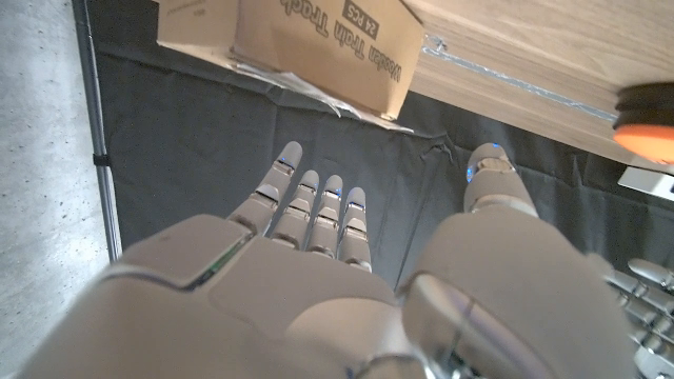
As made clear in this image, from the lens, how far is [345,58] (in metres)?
0.148

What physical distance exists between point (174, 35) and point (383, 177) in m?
0.455

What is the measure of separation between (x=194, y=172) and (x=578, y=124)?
73.6 cm

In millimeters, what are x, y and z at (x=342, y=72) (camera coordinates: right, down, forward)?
(1, -74, 150)

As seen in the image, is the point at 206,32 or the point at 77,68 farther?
the point at 77,68

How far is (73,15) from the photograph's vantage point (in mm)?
453

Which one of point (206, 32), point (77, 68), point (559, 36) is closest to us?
point (206, 32)

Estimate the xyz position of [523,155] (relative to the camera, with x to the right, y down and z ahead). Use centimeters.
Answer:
(46.2, -9.9, 59.1)

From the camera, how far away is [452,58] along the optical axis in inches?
9.68

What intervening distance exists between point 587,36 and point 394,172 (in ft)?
1.392

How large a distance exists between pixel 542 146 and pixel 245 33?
0.737 meters

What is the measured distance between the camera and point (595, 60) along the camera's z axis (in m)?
0.166

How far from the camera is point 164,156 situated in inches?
21.36

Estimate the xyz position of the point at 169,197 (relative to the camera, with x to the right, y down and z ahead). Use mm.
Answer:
(-424, -1, 576)

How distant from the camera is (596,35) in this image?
13.9 centimetres

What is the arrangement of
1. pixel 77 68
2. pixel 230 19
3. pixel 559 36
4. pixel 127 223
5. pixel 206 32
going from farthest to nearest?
pixel 127 223 → pixel 77 68 → pixel 559 36 → pixel 206 32 → pixel 230 19

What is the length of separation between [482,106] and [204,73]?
21.74 inches

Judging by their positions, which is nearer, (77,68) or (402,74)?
(402,74)

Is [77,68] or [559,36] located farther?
[77,68]

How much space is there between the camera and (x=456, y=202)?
1.987ft

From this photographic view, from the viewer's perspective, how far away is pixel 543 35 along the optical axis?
0.512 feet

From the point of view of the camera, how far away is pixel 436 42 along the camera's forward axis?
0.219 m

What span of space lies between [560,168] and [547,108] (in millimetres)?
418
